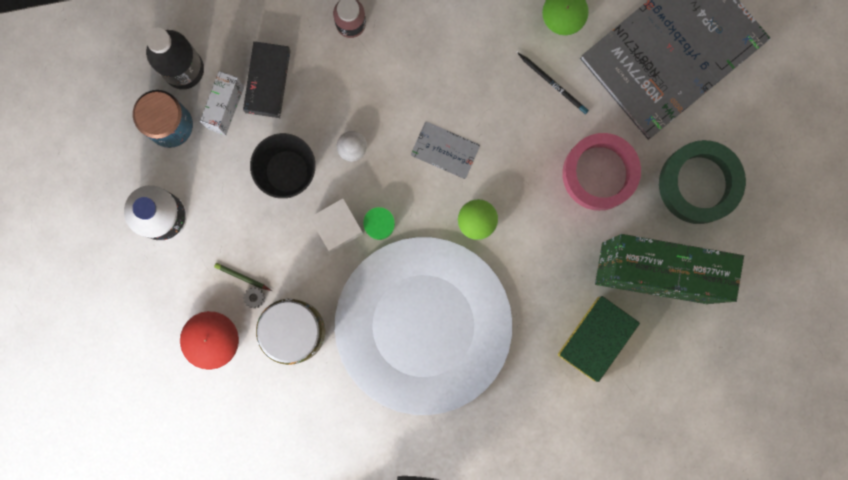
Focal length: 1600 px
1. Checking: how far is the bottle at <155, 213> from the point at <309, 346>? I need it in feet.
My estimate is 0.9 feet.
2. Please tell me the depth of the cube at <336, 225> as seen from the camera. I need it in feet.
The depth is 7.3 feet.
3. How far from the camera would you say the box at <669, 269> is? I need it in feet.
Around 6.7 feet.
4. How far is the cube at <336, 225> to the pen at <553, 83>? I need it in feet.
Roughly 1.2 feet in a straight line.
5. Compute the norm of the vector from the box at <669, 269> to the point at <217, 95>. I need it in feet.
Close to 2.1 feet.
